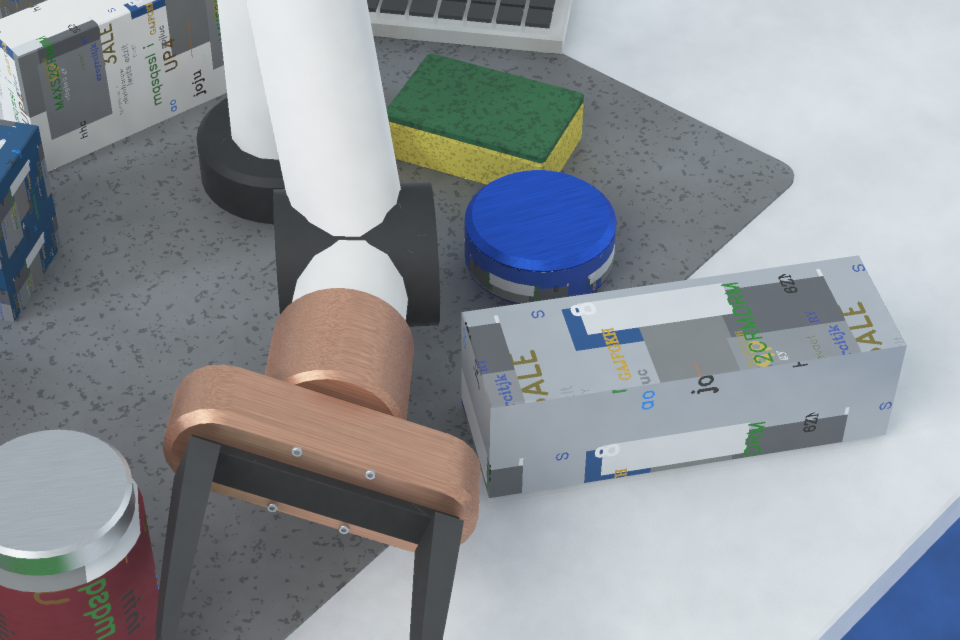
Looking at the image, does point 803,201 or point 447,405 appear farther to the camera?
point 803,201

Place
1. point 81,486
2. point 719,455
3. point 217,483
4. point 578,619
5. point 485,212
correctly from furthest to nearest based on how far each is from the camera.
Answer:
point 485,212
point 719,455
point 578,619
point 217,483
point 81,486

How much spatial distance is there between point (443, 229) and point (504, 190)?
0.05 metres

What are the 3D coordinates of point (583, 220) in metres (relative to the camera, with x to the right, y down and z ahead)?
(0.058, -0.055, 1.051)

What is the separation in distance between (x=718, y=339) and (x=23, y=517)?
0.35 meters

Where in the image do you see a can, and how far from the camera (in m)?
[539, 236], 1.041 m

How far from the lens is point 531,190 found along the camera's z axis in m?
1.07

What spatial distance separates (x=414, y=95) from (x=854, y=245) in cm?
27.5

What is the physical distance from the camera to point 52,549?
2.487 ft

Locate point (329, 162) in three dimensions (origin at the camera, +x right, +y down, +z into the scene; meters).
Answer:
(-0.074, -0.077, 0.929)

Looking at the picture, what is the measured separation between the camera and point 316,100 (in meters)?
0.92

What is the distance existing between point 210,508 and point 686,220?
1.109ft

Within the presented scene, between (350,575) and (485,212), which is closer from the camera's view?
(350,575)

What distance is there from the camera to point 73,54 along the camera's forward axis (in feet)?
3.58

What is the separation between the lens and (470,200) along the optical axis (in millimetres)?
1069

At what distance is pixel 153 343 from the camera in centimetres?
102.8

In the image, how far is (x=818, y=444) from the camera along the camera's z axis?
0.98 meters

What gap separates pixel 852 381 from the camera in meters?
0.95
